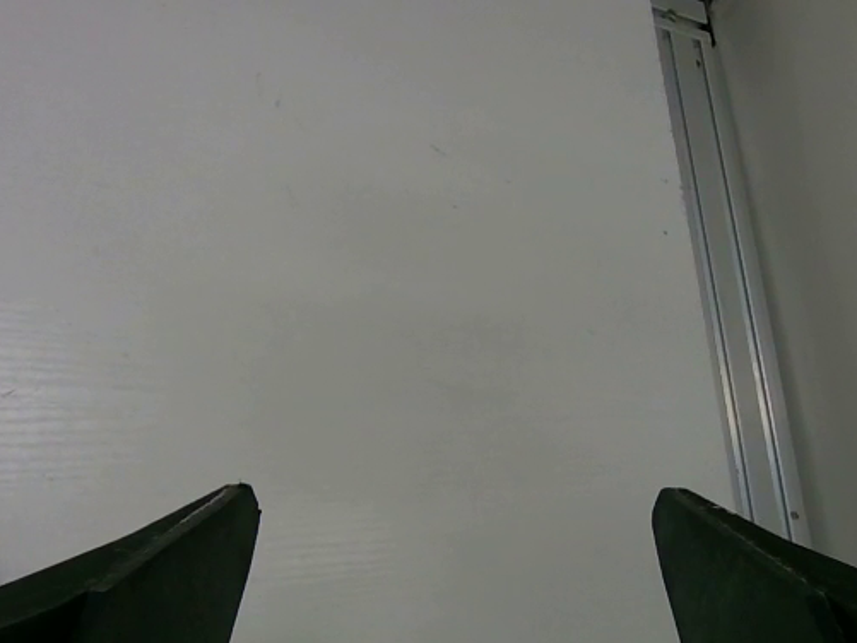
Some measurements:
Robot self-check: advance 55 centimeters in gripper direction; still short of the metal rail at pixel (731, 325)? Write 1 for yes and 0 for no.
0

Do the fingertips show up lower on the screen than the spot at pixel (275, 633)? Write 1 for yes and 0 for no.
0

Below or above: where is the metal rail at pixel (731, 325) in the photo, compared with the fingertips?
above

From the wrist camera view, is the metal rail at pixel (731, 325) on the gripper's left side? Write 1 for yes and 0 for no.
0

